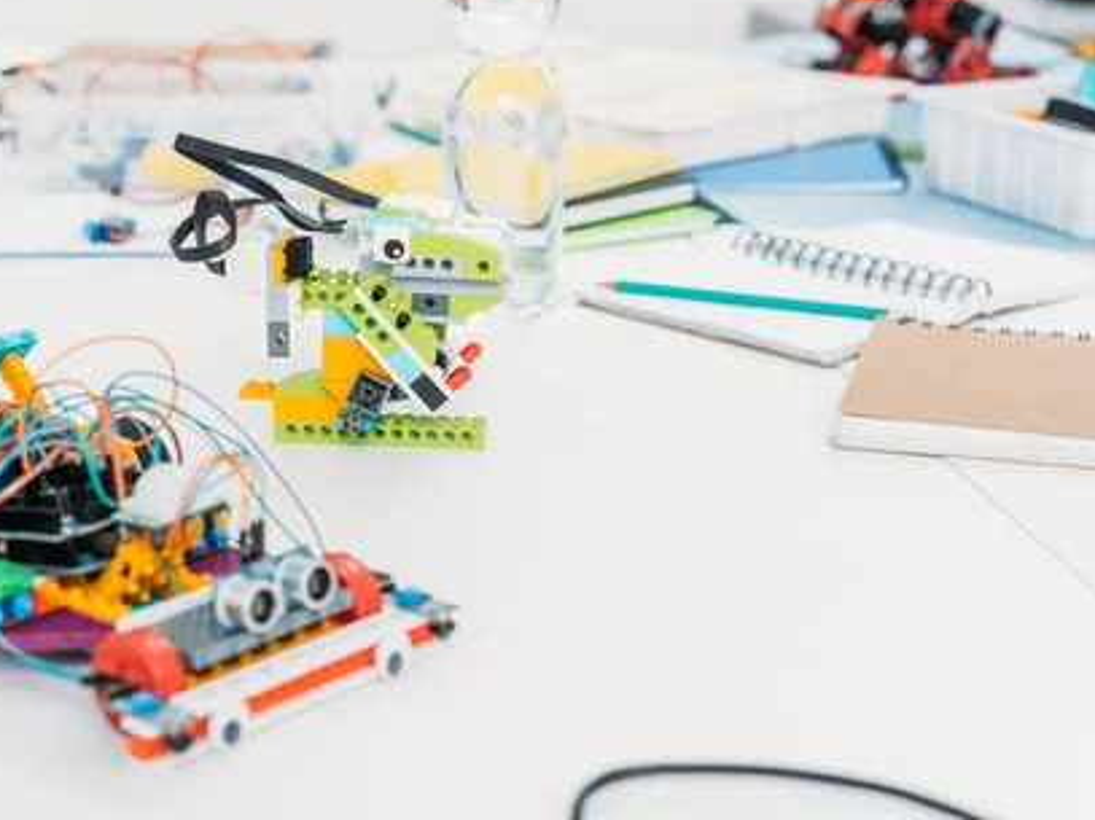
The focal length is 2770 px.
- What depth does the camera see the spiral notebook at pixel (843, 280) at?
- Somewhere near 1.51 metres.
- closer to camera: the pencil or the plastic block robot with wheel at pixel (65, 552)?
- It's the plastic block robot with wheel.
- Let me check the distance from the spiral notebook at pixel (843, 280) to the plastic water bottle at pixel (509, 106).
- 0.23 metres or so.
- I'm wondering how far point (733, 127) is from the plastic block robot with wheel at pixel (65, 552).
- Looks like 0.78 metres.
